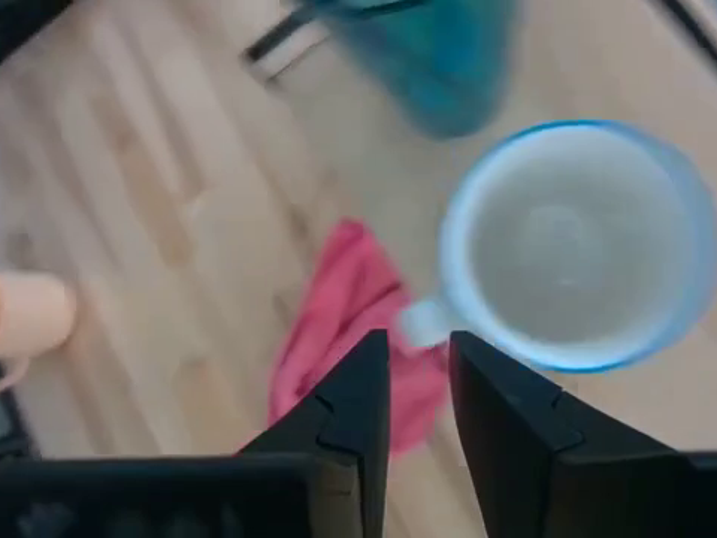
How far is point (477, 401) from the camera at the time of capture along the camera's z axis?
3.44 inches

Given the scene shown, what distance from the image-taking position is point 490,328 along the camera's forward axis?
0.167m

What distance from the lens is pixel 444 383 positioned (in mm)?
380

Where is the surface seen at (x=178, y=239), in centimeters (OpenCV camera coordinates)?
(-18.1, -3.0, 50.1)

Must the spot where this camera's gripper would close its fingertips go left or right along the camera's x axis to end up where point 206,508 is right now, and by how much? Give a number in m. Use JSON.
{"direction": "left", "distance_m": 0.028}

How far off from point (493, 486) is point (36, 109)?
25.85 inches

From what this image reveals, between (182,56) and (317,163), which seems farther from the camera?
(182,56)

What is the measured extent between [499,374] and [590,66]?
23.8 centimetres

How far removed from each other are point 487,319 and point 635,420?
0.137 metres

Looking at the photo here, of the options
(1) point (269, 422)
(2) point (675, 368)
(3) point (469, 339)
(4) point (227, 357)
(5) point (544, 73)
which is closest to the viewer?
(3) point (469, 339)

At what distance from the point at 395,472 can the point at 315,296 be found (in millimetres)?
169

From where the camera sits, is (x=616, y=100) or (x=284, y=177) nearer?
(x=616, y=100)

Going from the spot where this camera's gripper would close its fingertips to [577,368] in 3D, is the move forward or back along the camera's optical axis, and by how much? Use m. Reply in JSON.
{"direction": "forward", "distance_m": 0.047}

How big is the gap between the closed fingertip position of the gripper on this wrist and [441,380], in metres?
0.285

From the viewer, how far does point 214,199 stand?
49.2cm

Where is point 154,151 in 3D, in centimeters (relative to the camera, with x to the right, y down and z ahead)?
(-21.1, -12.2, 51.5)

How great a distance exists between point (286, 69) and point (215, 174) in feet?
0.701

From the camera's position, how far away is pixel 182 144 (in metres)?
0.506

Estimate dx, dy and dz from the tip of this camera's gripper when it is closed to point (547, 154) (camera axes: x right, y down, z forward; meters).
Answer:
(0.048, -0.057, 0.054)

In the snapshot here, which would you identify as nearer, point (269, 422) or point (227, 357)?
point (269, 422)

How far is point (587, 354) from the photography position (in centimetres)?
16.1

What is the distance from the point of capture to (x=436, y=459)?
414 mm

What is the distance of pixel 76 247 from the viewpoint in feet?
1.766

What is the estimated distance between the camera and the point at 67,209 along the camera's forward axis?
544 millimetres

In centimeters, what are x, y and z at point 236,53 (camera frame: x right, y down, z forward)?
(-12.2, -21.7, 49.4)

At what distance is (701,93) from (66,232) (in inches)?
22.92

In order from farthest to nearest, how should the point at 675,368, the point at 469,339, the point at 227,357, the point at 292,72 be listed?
the point at 227,357
the point at 292,72
the point at 675,368
the point at 469,339
